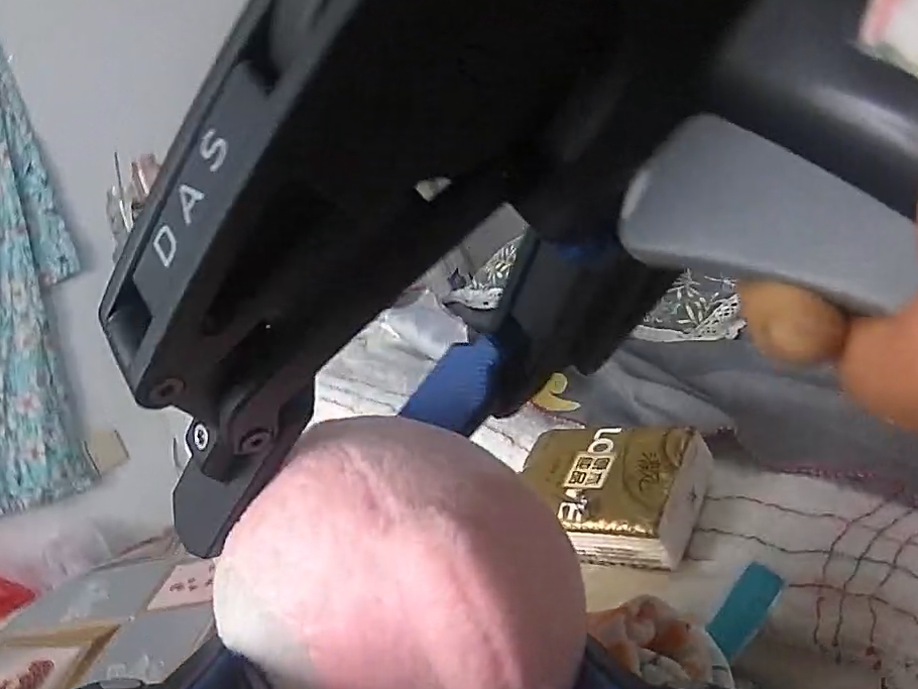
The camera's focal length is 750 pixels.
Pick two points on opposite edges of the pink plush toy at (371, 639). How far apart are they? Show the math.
Real size ≈ 6.1 cm
Opposite edges: (235, 650), (585, 622)
Size in the image = √((585 − 235)² + (650 − 622)²) = 351 px
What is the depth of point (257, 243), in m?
0.094
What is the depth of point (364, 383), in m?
0.509
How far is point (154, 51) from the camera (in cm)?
157.8
